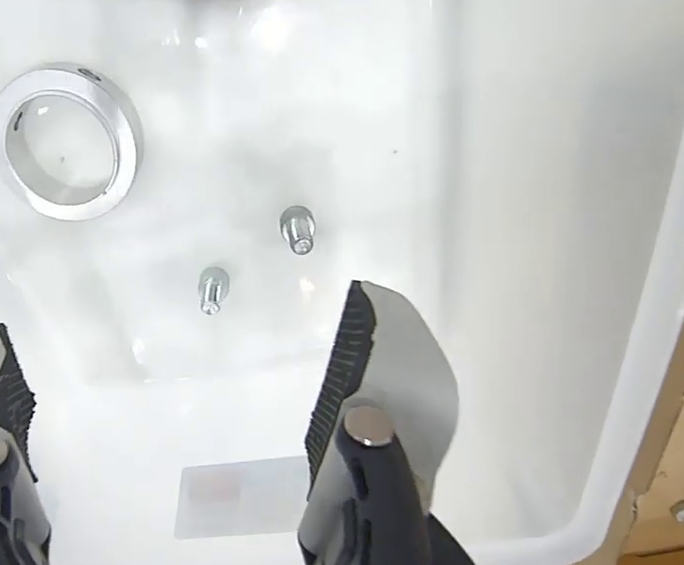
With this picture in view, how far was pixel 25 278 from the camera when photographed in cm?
17.5

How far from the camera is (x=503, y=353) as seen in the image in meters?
0.240

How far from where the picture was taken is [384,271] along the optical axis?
203 mm

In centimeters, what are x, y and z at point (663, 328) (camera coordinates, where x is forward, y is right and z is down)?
(10.5, 6.0, 0.9)

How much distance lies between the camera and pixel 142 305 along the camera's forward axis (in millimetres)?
191

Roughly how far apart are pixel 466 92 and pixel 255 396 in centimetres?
15.6

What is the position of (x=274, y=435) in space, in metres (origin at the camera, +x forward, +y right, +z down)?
(0.250, -0.037, 0.083)

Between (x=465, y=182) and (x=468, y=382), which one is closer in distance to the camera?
(x=465, y=182)

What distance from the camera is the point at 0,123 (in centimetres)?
13.2

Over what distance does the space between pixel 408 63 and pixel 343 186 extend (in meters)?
0.043

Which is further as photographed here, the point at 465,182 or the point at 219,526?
the point at 465,182

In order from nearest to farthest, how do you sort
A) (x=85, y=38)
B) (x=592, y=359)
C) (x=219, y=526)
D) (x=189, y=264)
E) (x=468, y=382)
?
1. (x=85, y=38)
2. (x=219, y=526)
3. (x=189, y=264)
4. (x=592, y=359)
5. (x=468, y=382)

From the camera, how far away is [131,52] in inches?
5.62

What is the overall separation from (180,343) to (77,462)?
11.3 centimetres

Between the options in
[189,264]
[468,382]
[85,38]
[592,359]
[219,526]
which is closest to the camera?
[85,38]

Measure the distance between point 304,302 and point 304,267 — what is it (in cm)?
1.7

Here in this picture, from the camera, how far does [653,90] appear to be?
18.2cm

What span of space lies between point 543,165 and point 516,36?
0.046 m

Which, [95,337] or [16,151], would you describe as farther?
[95,337]

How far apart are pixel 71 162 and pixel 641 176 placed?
19.8 cm

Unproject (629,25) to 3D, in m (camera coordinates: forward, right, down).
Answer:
(0.170, 0.086, -0.078)

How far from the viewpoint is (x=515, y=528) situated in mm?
154

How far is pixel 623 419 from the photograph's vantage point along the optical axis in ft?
0.393
